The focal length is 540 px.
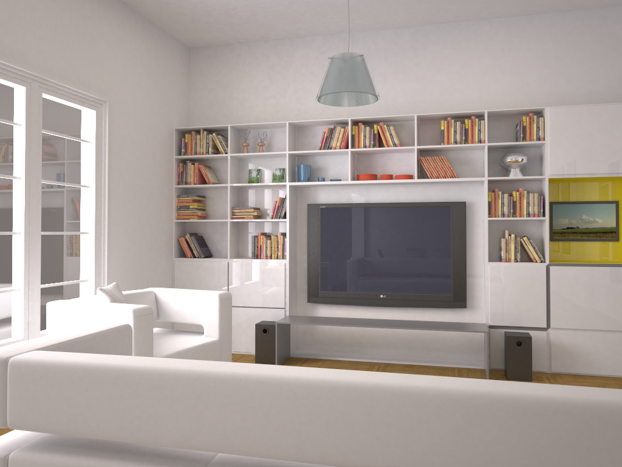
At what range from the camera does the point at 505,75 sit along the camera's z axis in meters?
5.50

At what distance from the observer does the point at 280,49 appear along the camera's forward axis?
6137 millimetres

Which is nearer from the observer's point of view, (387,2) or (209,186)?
(387,2)

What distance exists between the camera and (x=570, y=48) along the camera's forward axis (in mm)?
5347

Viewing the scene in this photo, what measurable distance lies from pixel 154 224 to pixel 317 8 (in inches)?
108

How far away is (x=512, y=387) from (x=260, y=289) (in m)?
4.34

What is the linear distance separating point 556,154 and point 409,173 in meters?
1.40

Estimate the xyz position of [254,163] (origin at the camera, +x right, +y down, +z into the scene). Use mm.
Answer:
(-636, -660, 6099)

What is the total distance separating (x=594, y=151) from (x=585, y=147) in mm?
84

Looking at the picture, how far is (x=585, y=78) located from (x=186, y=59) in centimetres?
433

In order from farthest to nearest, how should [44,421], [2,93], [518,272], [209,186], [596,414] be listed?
[209,186], [518,272], [2,93], [44,421], [596,414]

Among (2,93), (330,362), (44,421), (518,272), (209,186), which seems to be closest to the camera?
(44,421)

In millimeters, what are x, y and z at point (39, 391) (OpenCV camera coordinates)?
(-958, 596, 1899)

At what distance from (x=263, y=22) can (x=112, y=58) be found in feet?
5.23

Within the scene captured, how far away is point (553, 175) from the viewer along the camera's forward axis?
5.03 meters

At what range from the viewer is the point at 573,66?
5339 mm

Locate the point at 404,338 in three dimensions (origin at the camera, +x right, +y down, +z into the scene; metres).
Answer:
(0.98, 1.21, 5.63)

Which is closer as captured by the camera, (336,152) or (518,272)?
(518,272)

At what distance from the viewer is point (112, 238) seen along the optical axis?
4952 millimetres

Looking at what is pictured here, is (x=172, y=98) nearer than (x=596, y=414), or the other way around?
(x=596, y=414)

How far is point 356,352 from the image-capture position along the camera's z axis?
18.9 feet

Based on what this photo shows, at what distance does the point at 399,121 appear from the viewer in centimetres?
565

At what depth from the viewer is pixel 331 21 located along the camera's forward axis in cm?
562
